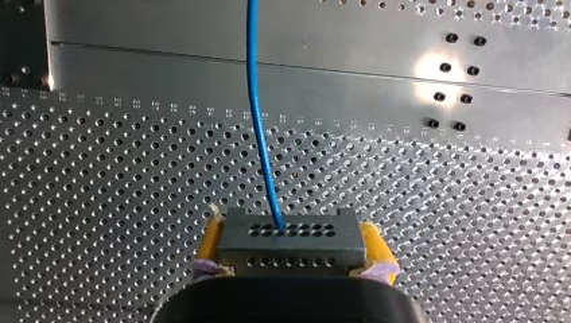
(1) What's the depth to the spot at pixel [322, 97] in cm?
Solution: 44.1 centimetres.
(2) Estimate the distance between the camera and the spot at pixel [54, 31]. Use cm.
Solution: 41.8 centimetres.
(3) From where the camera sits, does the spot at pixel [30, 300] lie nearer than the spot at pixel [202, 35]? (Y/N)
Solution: N.
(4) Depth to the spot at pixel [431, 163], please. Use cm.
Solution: 46.5 centimetres.
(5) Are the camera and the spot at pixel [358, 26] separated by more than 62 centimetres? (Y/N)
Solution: N.
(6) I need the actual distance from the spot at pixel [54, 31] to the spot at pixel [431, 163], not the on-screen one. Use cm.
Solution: 42.9 centimetres.
